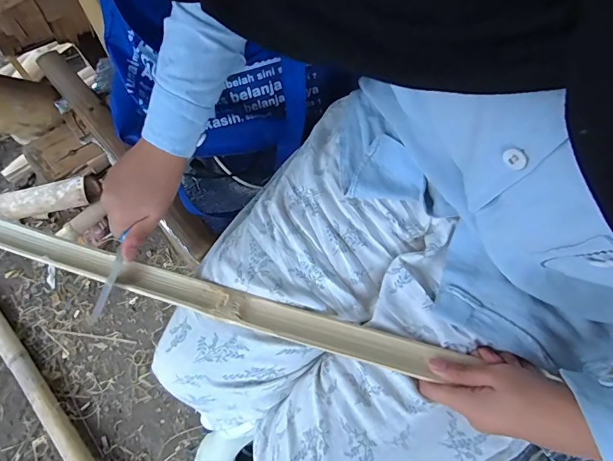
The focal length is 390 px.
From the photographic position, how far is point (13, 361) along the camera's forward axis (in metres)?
0.979

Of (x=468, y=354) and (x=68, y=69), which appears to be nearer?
(x=468, y=354)

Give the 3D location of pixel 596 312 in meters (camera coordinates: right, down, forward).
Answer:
(0.260, 0.074, 0.387)

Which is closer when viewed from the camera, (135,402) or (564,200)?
(564,200)

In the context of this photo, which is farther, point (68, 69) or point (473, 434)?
point (68, 69)

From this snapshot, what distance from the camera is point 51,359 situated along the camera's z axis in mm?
1030

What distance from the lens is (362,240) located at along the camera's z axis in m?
0.419

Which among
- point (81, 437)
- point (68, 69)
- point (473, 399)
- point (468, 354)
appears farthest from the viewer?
point (81, 437)

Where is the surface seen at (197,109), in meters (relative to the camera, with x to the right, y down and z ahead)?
(-0.112, -0.122, 0.386)

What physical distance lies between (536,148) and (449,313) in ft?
0.600

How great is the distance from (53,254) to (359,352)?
0.346m

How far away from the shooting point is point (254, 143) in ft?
1.753

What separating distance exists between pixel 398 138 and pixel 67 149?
1.535ft

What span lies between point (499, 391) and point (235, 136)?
0.401 m

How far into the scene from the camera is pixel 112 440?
0.964 metres

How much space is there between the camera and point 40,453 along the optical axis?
947 mm

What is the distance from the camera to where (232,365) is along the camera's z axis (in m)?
0.401

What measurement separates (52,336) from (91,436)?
0.974ft

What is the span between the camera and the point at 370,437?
0.374 m

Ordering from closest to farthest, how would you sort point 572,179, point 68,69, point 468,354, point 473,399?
point 572,179, point 473,399, point 468,354, point 68,69

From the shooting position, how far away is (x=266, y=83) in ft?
1.786

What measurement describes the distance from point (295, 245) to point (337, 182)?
8.1 cm

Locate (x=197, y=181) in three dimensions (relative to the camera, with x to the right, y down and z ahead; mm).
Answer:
(-159, -71, 552)
